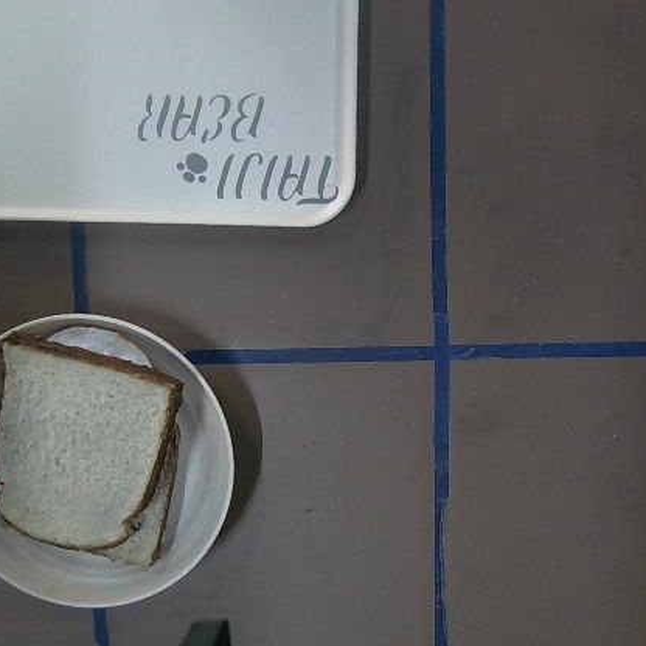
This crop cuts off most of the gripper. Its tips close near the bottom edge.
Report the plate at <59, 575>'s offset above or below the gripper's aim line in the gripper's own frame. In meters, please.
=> Down 0.120 m
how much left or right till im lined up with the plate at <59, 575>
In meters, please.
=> Left 0.245 m
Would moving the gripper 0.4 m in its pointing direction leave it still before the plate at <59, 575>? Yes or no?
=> No
